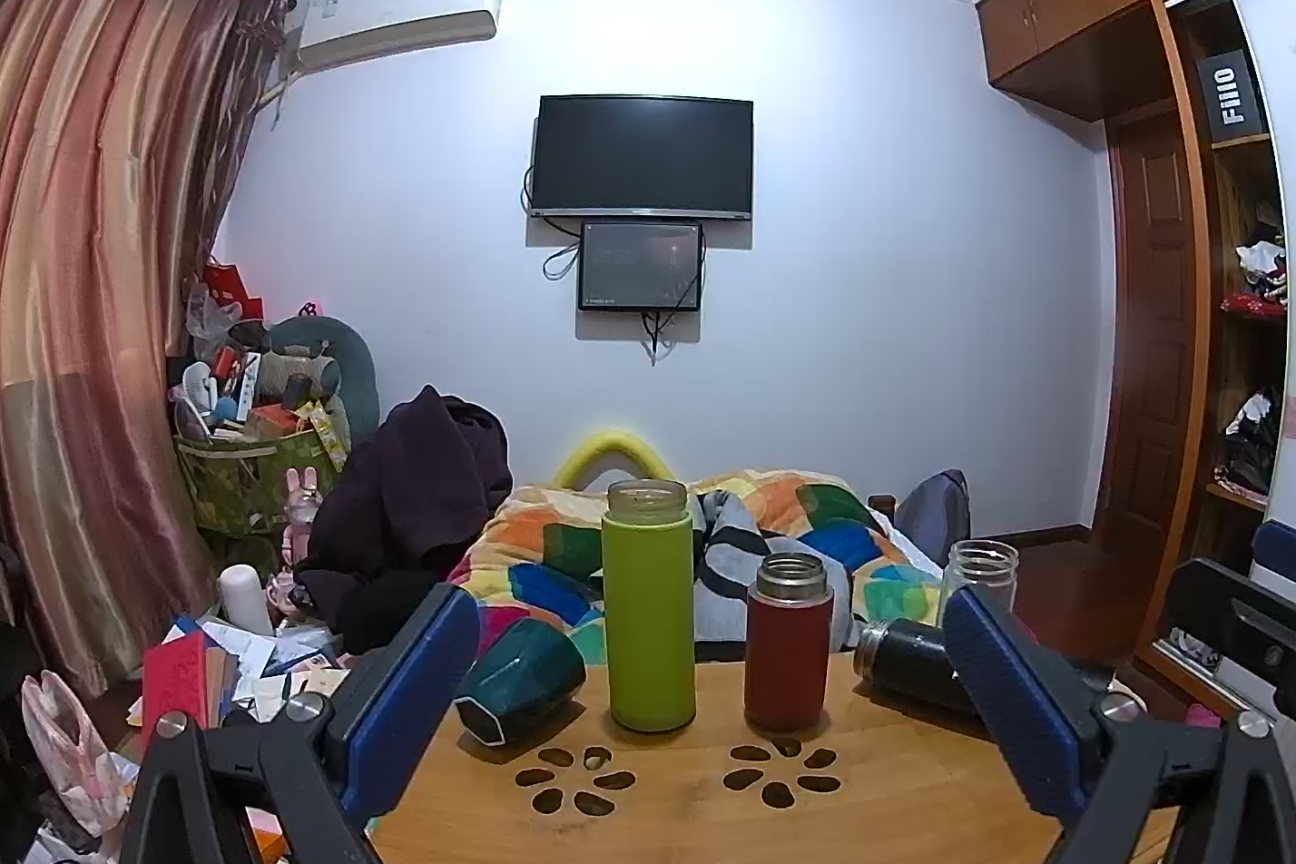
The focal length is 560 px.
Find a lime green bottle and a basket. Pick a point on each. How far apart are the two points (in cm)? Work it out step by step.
Lime green bottle: at (648, 605), depth ~ 35.6 cm
Basket: at (250, 461), depth ~ 125.6 cm
Difference in the image plane ~ 135.3 cm
Depth difference = 125.6 - 35.6 = 90.0 cm
Straight-line distance = sqrt(difference in the image plane**2 + depth difference**2) = sqrt(135.3**2 + 90.0**2) = 162.5 cm
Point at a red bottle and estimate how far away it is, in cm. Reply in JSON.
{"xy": [790, 643], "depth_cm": 35.8}
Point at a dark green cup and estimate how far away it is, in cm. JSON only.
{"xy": [523, 682], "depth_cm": 33.9}
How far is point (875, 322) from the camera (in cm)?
197.5
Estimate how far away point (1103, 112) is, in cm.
181.8
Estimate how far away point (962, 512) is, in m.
1.89
